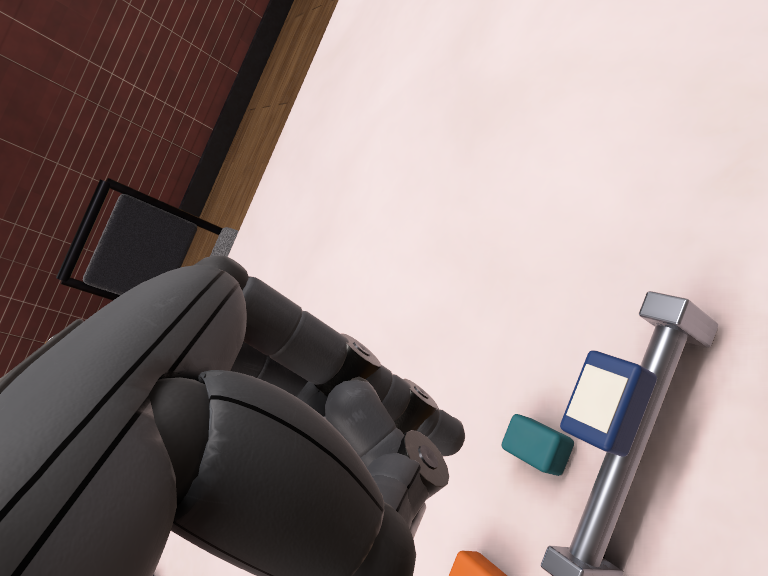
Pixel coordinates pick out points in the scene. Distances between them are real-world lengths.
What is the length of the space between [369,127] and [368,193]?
0.164 meters

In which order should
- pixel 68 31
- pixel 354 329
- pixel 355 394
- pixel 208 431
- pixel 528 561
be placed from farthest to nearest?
pixel 68 31 > pixel 354 329 > pixel 528 561 > pixel 355 394 > pixel 208 431

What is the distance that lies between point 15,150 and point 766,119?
4151 mm

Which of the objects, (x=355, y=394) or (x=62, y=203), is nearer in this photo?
(x=355, y=394)

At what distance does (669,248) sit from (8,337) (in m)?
4.278

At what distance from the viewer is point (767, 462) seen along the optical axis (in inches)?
16.52

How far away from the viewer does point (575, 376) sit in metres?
0.562

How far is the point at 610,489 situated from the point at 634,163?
0.348 metres

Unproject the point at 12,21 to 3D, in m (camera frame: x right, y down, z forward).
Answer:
(-2.319, -1.663, 3.394)

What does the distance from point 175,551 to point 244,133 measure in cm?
349.4

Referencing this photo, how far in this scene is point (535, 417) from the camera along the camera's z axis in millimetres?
580

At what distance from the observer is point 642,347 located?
1.710 feet

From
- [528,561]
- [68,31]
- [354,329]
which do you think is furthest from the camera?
[68,31]

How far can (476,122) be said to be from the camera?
823 millimetres

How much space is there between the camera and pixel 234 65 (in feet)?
13.802

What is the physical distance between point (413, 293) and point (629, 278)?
1.047 ft

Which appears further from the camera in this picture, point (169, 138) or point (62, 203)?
point (169, 138)

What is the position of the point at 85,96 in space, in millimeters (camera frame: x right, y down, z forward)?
(-2026, -1300, 3691)

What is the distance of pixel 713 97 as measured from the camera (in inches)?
21.82

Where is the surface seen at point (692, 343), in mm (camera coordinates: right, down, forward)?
(275, 49, 485)

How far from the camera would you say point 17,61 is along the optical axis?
344.6 centimetres

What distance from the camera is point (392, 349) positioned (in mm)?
789

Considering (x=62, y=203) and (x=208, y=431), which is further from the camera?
(x=62, y=203)
